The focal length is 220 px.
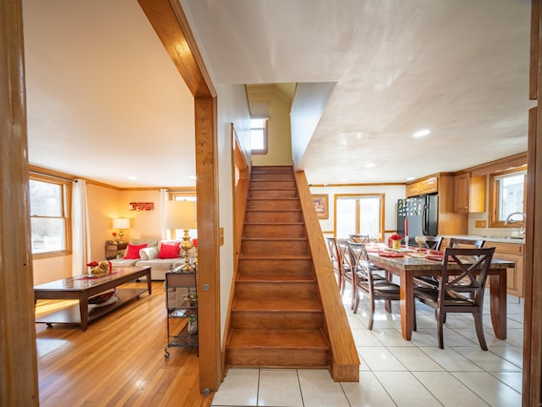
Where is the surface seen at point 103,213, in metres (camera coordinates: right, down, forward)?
(-4.33, 0.27, 5.58)

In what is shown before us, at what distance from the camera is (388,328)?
2478 mm

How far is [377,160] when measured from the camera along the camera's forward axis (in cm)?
381

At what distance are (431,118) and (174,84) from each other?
2395 millimetres

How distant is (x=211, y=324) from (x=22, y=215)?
1.40 metres

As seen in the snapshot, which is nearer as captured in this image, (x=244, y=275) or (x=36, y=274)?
(x=244, y=275)

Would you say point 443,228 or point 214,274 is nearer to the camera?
point 214,274

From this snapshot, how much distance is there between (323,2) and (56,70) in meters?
1.80

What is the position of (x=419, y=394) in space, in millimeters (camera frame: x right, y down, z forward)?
(1049, 1347, 1565)

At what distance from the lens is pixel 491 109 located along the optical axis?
6.55ft

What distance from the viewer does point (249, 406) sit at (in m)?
1.43

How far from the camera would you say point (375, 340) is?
2228mm

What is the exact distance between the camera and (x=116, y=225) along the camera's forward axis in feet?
19.0

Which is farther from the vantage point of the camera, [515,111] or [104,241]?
[104,241]

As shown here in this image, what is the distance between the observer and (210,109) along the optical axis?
59.8 inches

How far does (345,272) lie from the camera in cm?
333

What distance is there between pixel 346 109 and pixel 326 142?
0.86 m

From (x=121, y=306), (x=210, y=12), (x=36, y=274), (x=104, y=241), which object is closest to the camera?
(x=210, y=12)

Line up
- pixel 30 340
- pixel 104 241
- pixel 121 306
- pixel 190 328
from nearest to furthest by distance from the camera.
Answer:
pixel 30 340 → pixel 190 328 → pixel 121 306 → pixel 104 241

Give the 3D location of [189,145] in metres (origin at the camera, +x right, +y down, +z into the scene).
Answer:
(-1.17, -0.83, 3.11)

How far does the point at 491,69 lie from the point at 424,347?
7.68ft

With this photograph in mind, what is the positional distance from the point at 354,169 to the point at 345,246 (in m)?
1.95

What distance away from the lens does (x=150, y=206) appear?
20.2 ft
